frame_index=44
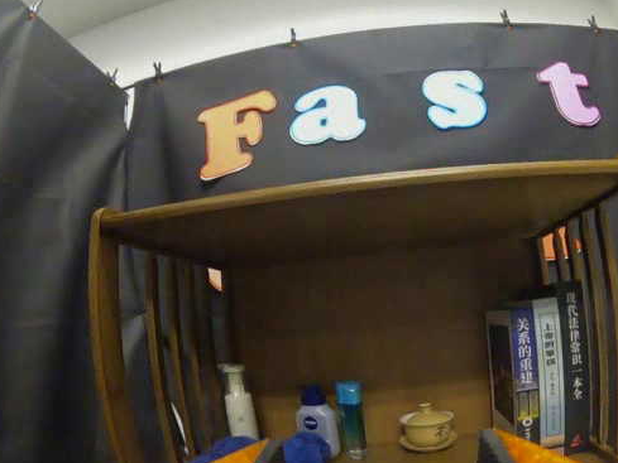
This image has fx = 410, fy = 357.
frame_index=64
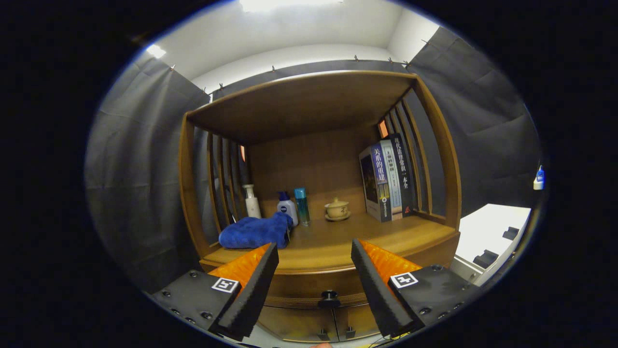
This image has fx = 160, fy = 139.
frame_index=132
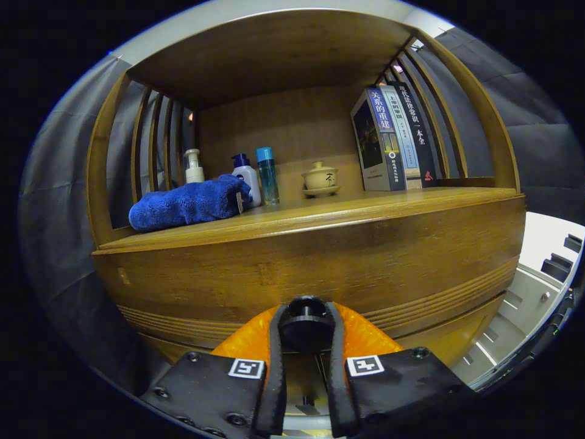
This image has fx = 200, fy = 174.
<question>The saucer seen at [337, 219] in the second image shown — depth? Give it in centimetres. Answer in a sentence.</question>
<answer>It's 51.2 centimetres away.</answer>
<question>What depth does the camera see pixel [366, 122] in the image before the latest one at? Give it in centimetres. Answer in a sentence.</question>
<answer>I'd estimate 55.1 centimetres.</answer>
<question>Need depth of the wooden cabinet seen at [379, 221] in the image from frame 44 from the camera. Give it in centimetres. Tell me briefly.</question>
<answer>Roughly 46.6 centimetres.</answer>
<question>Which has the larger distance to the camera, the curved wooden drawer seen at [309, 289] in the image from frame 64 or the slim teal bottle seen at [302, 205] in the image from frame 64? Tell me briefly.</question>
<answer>Looks like the slim teal bottle.</answer>
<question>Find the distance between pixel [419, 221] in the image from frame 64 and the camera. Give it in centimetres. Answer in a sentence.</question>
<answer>It's about 31.8 centimetres away.</answer>
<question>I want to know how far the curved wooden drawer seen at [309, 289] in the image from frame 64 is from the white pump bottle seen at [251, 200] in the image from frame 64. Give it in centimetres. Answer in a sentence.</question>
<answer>I get 41.5 centimetres.</answer>
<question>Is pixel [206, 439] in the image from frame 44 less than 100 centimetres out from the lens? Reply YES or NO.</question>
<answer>YES</answer>
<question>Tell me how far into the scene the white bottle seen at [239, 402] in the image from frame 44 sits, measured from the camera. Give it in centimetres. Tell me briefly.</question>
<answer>60.2 centimetres, roughly.</answer>
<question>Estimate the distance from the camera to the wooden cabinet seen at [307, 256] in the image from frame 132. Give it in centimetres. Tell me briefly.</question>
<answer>13.5 centimetres or so.</answer>
